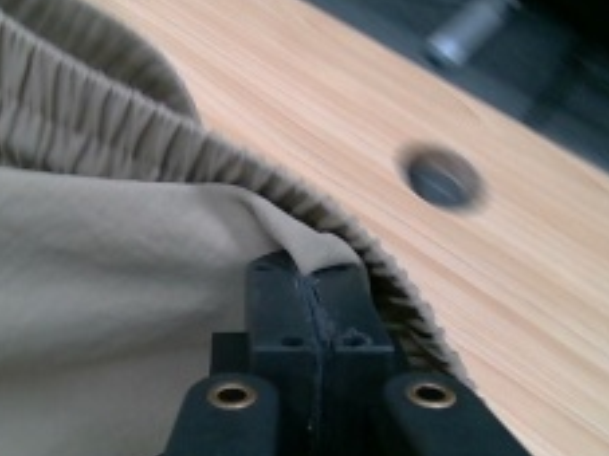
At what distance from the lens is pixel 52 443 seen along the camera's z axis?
151 mm

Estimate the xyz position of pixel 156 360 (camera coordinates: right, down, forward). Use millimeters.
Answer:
(-41, 36, 156)

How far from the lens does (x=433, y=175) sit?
33.7 cm

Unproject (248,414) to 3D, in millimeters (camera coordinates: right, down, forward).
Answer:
(-6, 21, 65)

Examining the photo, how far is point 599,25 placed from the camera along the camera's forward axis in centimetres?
195.3

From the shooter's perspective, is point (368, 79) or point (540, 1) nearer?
point (368, 79)

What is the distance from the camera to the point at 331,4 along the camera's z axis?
170.8cm

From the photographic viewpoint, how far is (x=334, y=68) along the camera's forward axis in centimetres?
37.6

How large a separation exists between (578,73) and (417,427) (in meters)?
1.95

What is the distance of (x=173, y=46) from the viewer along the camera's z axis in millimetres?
348

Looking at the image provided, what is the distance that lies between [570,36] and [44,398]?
81.56 inches

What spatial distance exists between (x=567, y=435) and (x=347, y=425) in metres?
0.22

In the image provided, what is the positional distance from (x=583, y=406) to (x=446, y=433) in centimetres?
23.8

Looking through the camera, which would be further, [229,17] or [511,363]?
[229,17]

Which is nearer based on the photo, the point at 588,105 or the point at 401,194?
the point at 401,194

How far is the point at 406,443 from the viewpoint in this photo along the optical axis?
6.3 cm

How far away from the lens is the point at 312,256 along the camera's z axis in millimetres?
117
